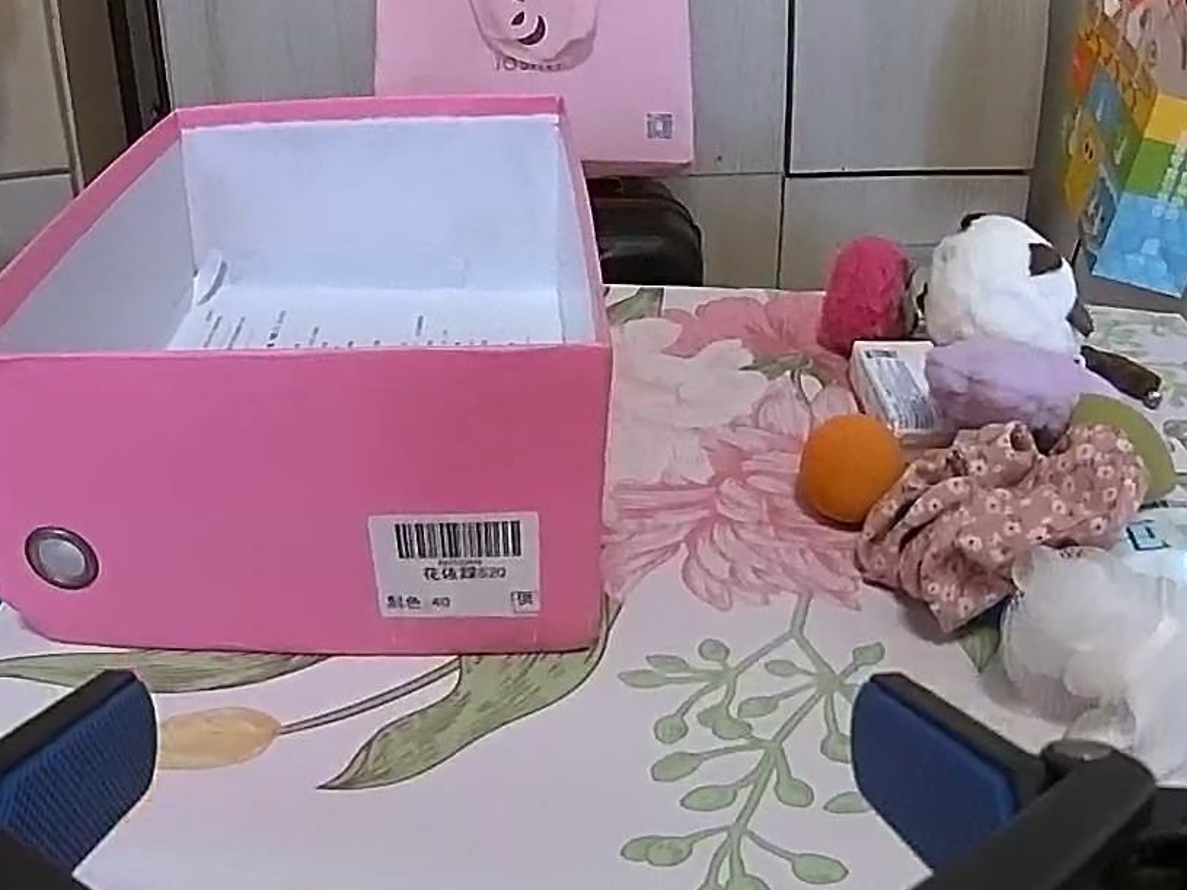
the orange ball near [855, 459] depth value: 15 in
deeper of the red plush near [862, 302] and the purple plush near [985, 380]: the red plush
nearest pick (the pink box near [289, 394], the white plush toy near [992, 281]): the pink box
